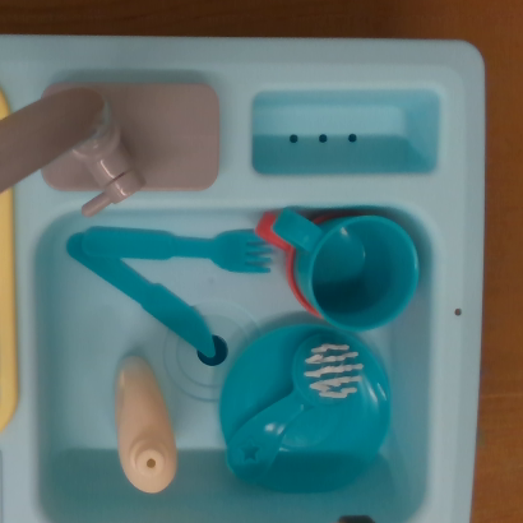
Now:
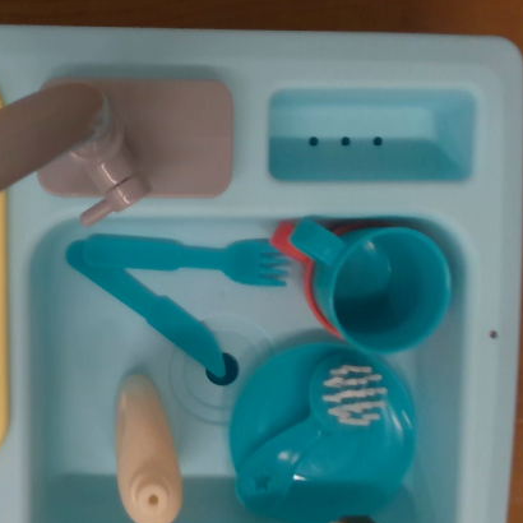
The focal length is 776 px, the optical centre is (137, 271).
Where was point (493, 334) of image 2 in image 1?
[457, 312]
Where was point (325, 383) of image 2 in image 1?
[307, 360]
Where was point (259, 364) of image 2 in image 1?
[246, 345]
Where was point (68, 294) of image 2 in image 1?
[69, 282]
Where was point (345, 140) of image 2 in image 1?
[322, 137]
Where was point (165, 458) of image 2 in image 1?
[161, 428]
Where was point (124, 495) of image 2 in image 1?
[124, 462]
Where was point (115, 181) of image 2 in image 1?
[113, 176]
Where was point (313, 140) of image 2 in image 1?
[293, 138]
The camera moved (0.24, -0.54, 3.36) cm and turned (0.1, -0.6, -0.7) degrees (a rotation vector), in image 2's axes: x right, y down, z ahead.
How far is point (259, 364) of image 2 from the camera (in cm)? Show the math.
Same point in image 1: (246, 345)
Lens distortion: small
Without the rotation = (246, 345) rotated by (-0.1, 0.6, 0.7) degrees = (253, 348)
Shift in y = 348 − 364 = -16 px
Pixels from centre = 348 − 271 = 77 px
Depth = (focal length × move down − pixels from centre × move ahead) / shift = (776 × (-0.54) − 77 × 3.36) / (-16) = (-419.04 − 258.72) / (-16) = -677.76 / (-16) = 42.4 cm
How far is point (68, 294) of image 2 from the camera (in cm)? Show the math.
Same point in image 1: (69, 282)
Lens distortion: small
Without the rotation = (69, 282) rotated by (-0.1, 0.6, 0.7) degrees = (77, 283)
Shift in y = 283 − 294 = -11 px
Pixels from centre = 283 − 271 = 12 px
Depth = (focal length × move down − pixels from centre × move ahead) / shift = (776 × (-0.54) − 12 × 3.36) / (-11) = (-419.04 − 40.32) / (-11) = -459.36 / (-11) = 41.8 cm
